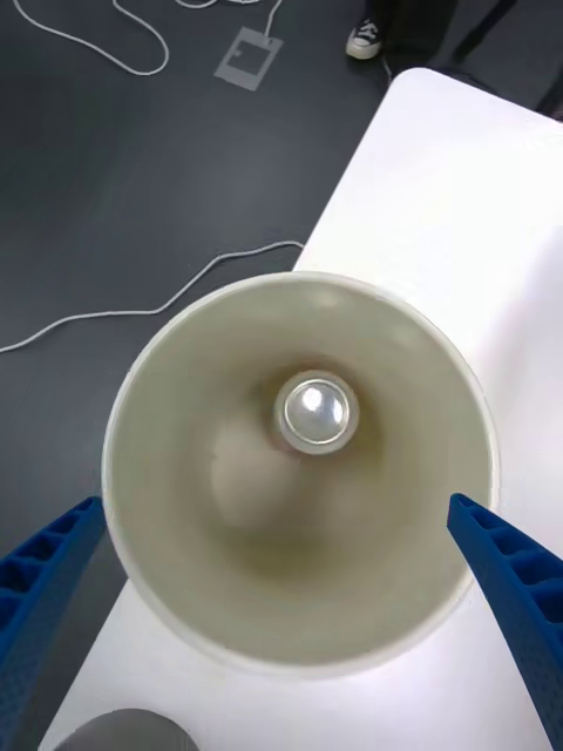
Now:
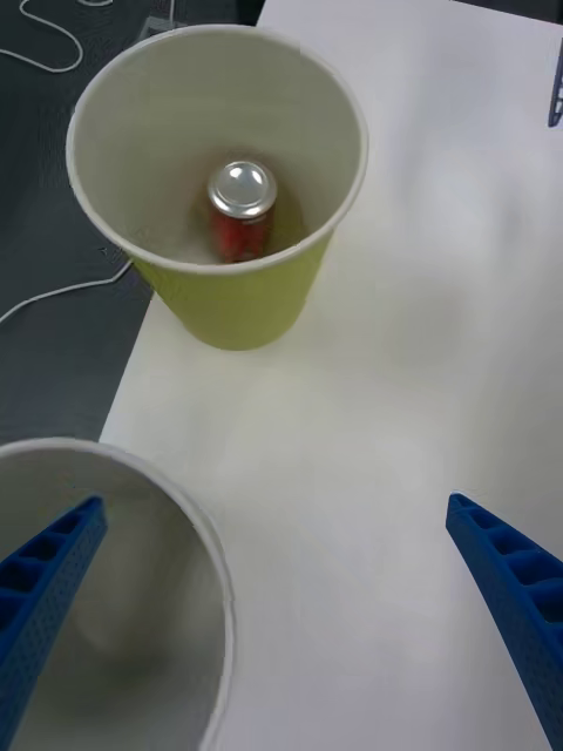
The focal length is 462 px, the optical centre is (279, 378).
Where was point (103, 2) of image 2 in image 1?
[200, 6]
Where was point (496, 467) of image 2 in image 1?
out of view
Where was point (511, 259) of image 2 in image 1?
out of view
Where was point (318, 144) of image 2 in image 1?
[425, 423]
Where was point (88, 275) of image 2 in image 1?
[132, 302]
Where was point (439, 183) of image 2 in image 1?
[543, 378]
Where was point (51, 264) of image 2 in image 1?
[96, 283]
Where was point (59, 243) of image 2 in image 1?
[108, 262]
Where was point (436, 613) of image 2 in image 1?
out of view
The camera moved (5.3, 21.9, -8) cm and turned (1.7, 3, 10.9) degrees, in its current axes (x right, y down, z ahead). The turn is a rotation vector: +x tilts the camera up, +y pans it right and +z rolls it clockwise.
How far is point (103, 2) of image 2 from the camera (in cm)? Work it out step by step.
Match in image 1: (200, 6)
Lens distortion: small
Corrected for the turn = (200, 6) rotated by (-1.7, -3, -10.9) degrees = (110, 46)
Disparity in y = 46 - 2 = 44 px
Pixels from centre = 46 - 378 = -332 px
Depth = (focal length · move down - pixels from centre · move ahead) / disparity = (462 · 21.9 - (-332) · (-8)) / 44 = (10117.8 - 2656) / 44 = 7461.8 / 44 = 169.6 cm
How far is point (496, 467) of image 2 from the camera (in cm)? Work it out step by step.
Match in image 1: out of view, so can't triangulate
Estimated depth ≈ 50.1 cm
